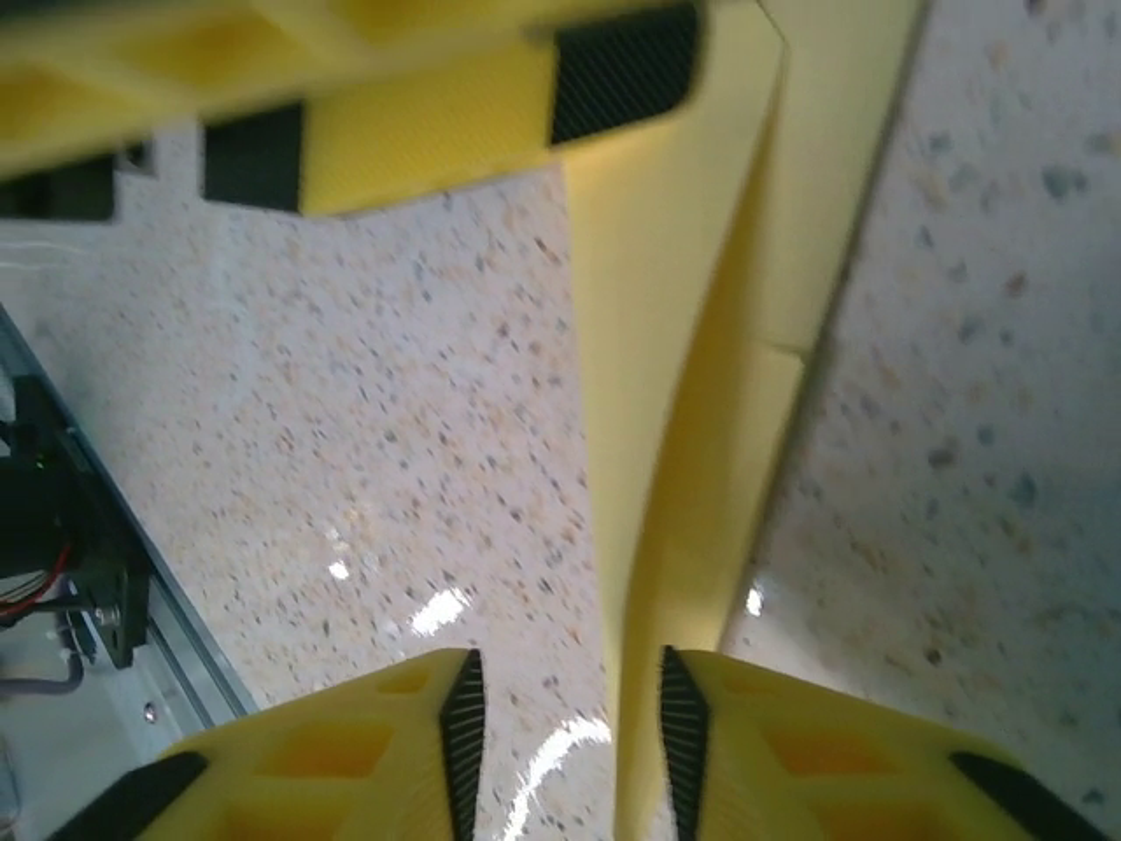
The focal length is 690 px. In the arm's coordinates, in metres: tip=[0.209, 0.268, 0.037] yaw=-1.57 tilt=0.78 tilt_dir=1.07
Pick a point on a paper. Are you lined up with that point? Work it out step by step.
Paper: pixel (675, 351)
Where the gripper would land if lowered straight down: (694, 613)
Error right in the picture ≈ -0.003 m
Error up in the picture ≈ 0.044 m
Picture right, in the arm's axes = (cos(yaw), sin(yaw)) = (cos(-1.57), sin(-1.57)) = (0.001, -1.000)
Picture up, in the arm's axes = (-sin(yaw), cos(yaw)) = (1.000, 0.001)
Move = error right × picture right + error up × picture up = -0.003 × (0.001, -1.000) + 0.044 × (1.000, 0.001) = (0.044, 0.003) m
New position = tip + move = (0.209, 0.268) + (0.044, 0.003) = (0.253, 0.271) m
Distance to move = √(0.044² + 0.003²) = 0.044 m
Lined up (within 0.02 m)? 0.044 ≥ 0.02, so no
